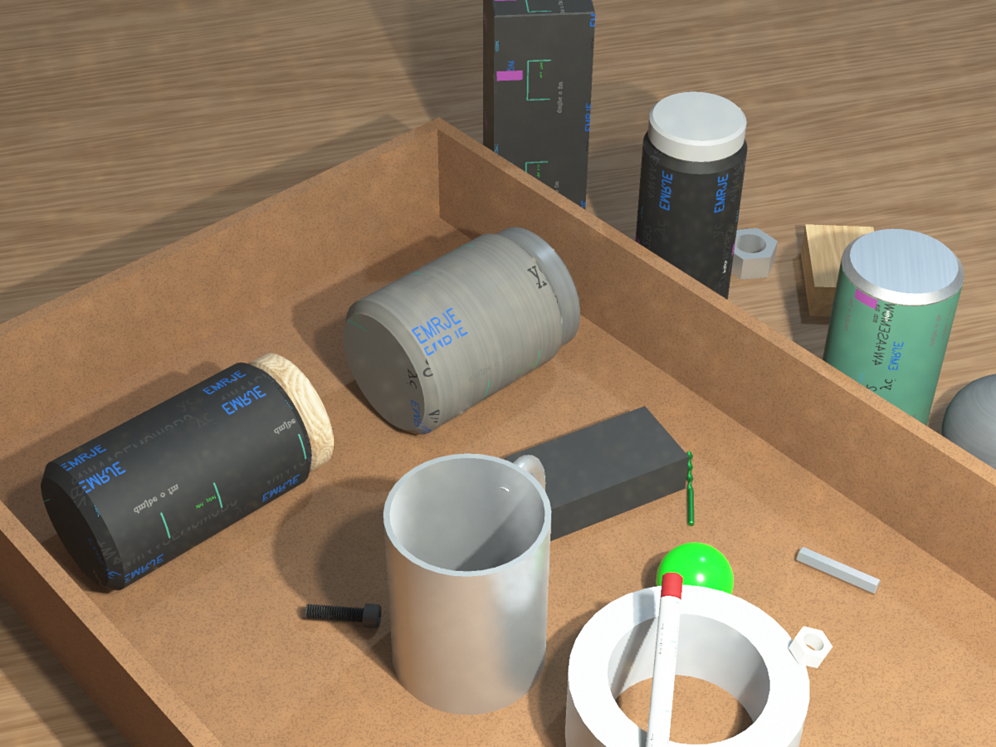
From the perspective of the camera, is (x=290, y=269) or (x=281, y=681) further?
(x=290, y=269)

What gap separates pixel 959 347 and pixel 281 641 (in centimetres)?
46.6

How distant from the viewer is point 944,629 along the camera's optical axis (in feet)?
2.708

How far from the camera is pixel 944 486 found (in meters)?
0.831

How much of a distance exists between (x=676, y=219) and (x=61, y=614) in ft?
1.392

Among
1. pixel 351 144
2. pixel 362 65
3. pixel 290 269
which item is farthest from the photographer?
pixel 362 65

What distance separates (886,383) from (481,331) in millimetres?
227

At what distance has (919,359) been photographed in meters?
0.871

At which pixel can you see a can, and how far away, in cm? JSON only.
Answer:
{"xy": [895, 315], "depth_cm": 84.9}

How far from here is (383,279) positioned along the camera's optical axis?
3.417 feet

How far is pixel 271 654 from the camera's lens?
31.94 inches

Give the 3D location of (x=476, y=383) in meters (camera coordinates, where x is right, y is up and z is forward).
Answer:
(-0.012, -0.005, 0.900)

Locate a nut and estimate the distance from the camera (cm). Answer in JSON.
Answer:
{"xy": [813, 641], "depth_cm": 75.5}

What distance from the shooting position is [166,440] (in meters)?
0.820

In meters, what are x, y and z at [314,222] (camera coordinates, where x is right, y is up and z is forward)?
(-0.117, 0.096, 1.010)

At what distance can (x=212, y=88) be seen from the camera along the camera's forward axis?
4.007ft

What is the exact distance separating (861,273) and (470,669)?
0.302 m

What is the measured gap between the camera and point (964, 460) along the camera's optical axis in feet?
2.679

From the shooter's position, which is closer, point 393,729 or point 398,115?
point 393,729
